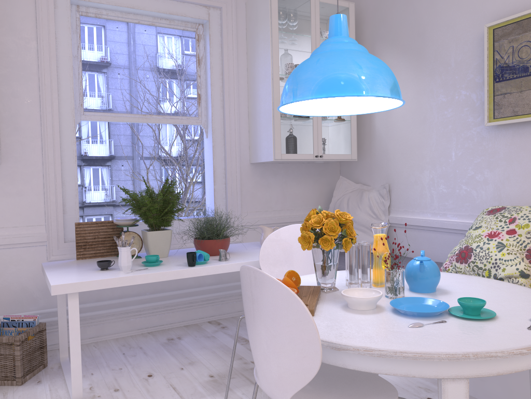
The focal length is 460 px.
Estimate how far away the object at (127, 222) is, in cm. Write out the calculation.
Opposite edges: (113, 220), (138, 221)
Actual size ≈ 16.1 cm
Size in the image = √((138 - 113)² + (221 - 220)²) = 25 px
Distance from the camera = focal length × actual size / size in the image = 460 × 16.1 / 25 = 296.2 cm
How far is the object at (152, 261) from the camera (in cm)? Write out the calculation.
Opposite edges: (141, 262), (162, 261)
Actual size ≈ 12.3 cm
Size in the image = √((162 - 141)² + (262 - 261)²) = 21 px
Distance from the camera = focal length × actual size / size in the image = 460 × 12.3 / 21 = 269.4 cm
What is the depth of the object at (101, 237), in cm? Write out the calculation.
Opposite edges: (75, 231), (122, 231)
Actual size ≈ 30.6 cm
Size in the image = 122 - 75 = 47 px
Distance from the camera = focal length × actual size / size in the image = 460 × 30.6 / 47 = 299.5 cm
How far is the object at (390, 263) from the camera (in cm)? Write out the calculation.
Opposite edges: (384, 234), (402, 297)
Actual size ≈ 25.1 cm
Size in the image = √((402 - 384)² + (297 - 234)²) = 66 px
Distance from the camera = focal length × actual size / size in the image = 460 × 25.1 / 66 = 174.9 cm
